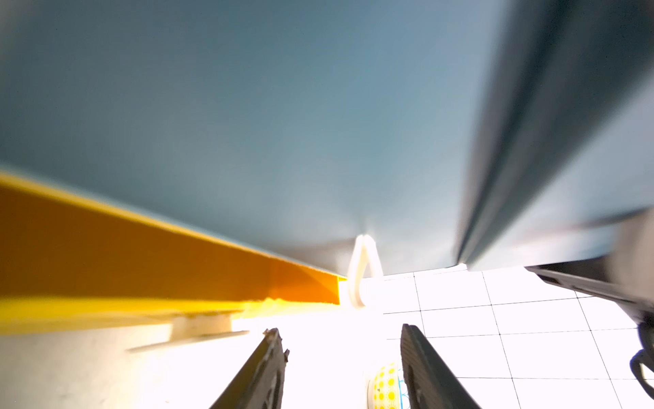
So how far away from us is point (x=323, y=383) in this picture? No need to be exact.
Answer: Approx. 10in.
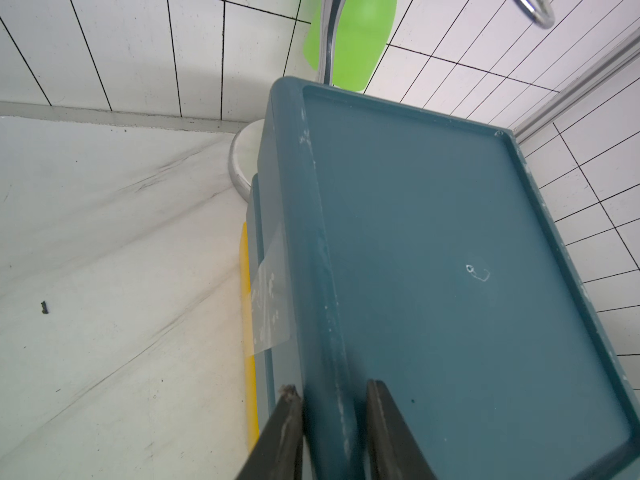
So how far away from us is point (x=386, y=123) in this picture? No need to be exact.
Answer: Approx. 6in.
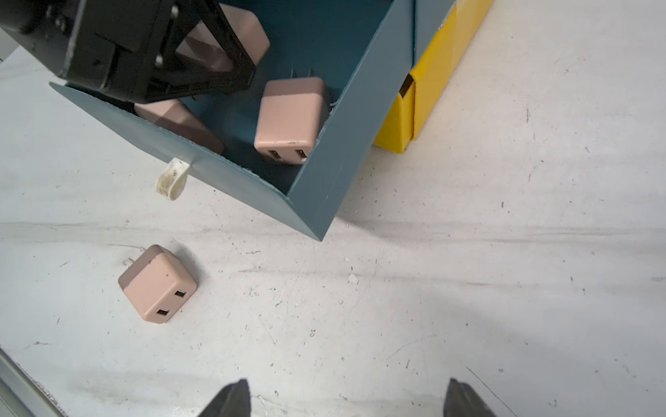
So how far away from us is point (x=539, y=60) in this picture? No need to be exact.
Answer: Approx. 12in.
